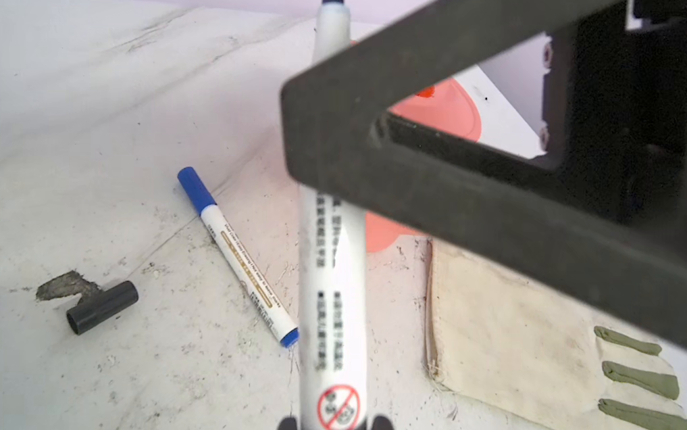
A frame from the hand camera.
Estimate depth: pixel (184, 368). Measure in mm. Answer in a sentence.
In this image, the depth of pixel (184, 368) is roughly 259 millimetres.
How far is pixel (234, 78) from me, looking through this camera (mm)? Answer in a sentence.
From the lens, pixel (234, 78) is about 418 millimetres away.
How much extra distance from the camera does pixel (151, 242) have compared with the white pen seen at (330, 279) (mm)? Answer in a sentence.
Pixel (151, 242) sits deeper in the scene than the white pen seen at (330, 279), by 205 millimetres.
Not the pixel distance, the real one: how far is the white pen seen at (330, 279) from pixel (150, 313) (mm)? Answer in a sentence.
In the real scene, the white pen seen at (330, 279) and pixel (150, 313) are separated by 214 millimetres, point to point.
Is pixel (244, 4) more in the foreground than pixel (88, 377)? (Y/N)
N
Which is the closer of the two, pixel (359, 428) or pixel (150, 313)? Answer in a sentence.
In the depth comparison of pixel (359, 428) and pixel (150, 313), the closer one is pixel (359, 428).
